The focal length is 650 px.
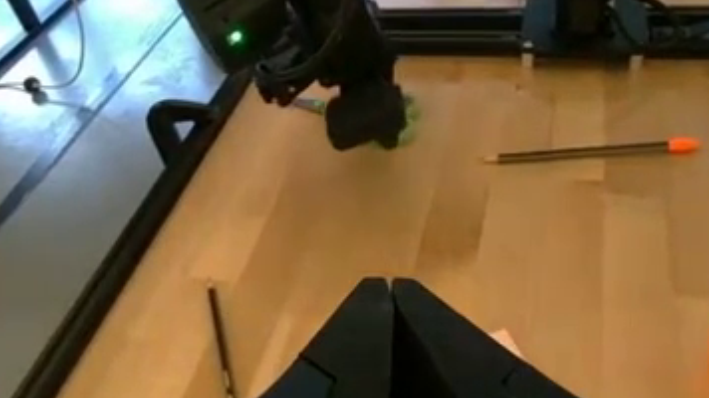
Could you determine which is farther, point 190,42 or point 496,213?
point 190,42

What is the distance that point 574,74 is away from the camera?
67.5cm

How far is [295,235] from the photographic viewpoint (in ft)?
1.855

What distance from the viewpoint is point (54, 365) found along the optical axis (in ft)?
1.575

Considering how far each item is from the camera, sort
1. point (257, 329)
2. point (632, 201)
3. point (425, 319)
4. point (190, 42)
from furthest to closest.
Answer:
point (190, 42) > point (632, 201) > point (257, 329) > point (425, 319)

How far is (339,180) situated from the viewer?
61.0cm

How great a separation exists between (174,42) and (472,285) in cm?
246.1

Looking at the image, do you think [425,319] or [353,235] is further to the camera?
[353,235]

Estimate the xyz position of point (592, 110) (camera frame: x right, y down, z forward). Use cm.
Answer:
(22.8, -8.5, 62.8)

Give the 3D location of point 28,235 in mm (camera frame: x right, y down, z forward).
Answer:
(-1000, 113, 1933)

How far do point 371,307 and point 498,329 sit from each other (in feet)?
1.306

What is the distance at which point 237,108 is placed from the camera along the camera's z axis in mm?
721

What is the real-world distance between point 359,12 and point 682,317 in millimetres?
323

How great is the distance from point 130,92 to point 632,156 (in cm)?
222.8

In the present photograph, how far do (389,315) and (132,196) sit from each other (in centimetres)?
204.2

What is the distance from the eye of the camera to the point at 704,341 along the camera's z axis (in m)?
0.440

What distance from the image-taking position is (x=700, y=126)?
1.937 feet

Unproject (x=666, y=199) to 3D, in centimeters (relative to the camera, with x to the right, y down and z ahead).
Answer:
(25.3, 0.1, 53.4)

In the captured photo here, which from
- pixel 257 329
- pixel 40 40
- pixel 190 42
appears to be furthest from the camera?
pixel 40 40

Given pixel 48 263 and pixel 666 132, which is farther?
pixel 48 263

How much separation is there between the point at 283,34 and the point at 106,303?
26.5cm

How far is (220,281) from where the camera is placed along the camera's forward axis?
53.9 cm

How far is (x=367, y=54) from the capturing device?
1.723ft
